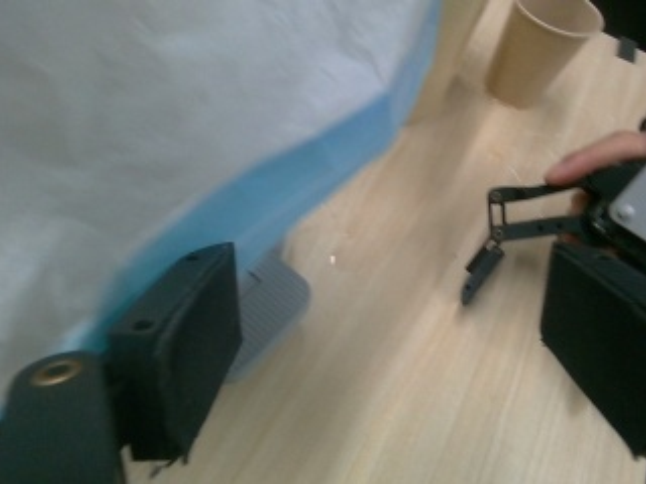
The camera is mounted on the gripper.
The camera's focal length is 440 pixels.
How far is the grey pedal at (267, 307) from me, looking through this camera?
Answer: The depth is 22.5 cm.
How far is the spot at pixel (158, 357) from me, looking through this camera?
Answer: The depth is 6.4 cm.
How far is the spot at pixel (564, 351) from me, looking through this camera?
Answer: The depth is 8.8 cm.
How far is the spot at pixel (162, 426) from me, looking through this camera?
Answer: The depth is 6.7 cm.
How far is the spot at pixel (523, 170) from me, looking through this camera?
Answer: The depth is 34.8 cm.
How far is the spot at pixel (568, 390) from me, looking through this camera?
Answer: The depth is 25.5 cm.
